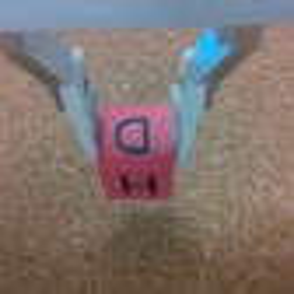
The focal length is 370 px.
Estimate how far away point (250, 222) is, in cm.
23.4
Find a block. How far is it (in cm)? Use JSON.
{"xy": [134, 159], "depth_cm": 16.6}
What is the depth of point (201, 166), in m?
0.259
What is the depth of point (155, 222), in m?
0.239
